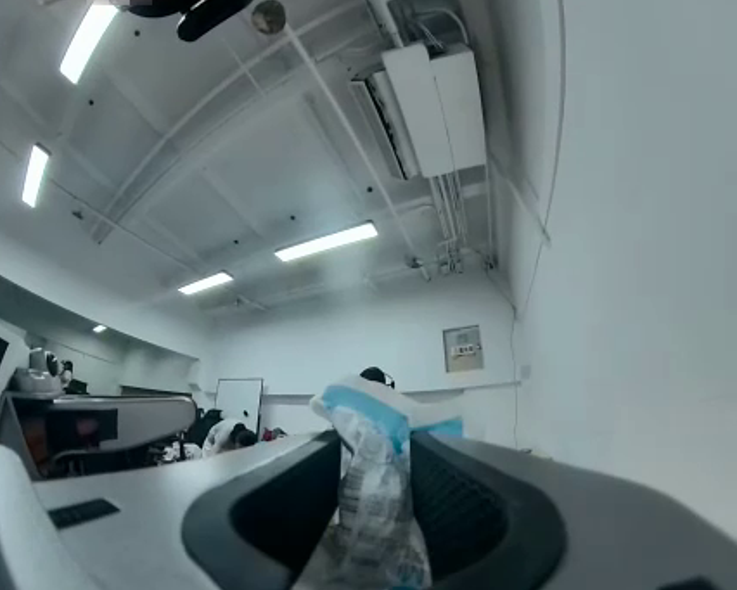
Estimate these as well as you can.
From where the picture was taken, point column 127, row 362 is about 669 centimeters away.
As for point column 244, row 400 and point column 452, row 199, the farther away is point column 244, row 400.
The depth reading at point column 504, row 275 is 326 centimeters.
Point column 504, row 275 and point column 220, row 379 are 519 centimeters apart.
